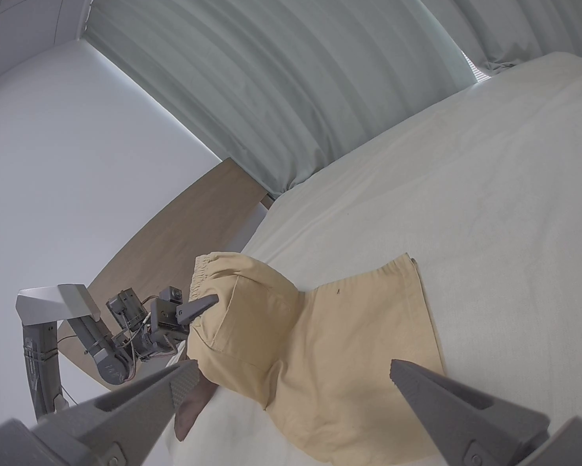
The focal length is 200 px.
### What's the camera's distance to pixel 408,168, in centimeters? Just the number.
50

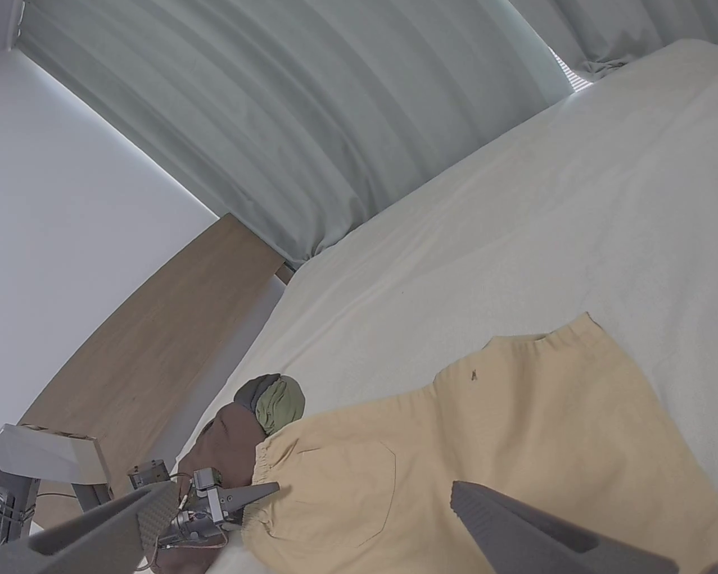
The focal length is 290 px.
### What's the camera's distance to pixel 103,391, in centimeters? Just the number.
66

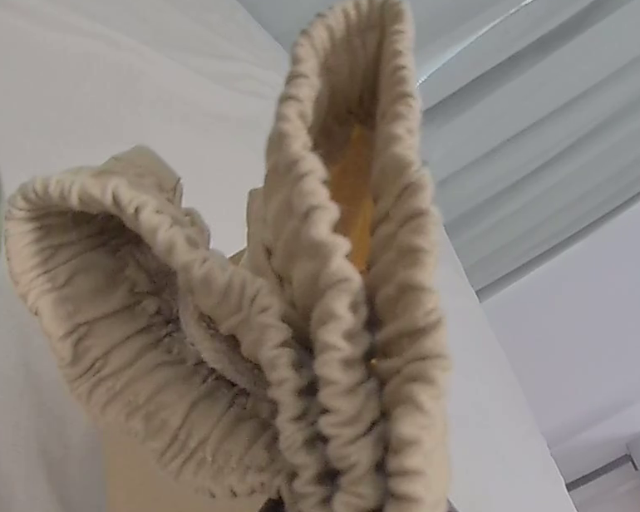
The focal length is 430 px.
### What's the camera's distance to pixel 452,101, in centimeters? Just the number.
136

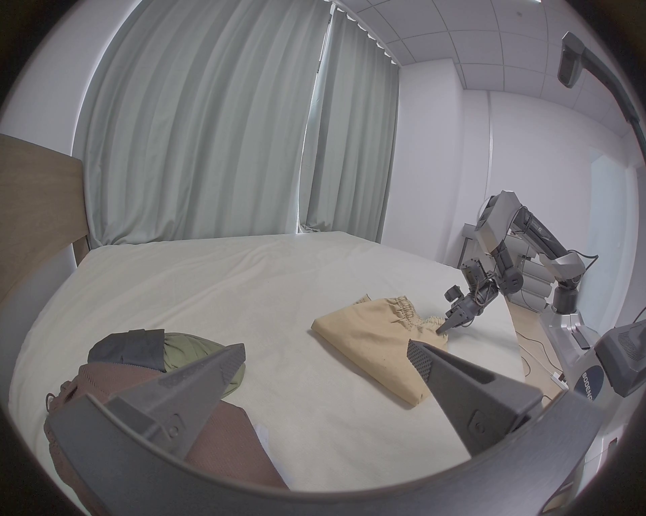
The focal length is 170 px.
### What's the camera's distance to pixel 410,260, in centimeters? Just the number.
106

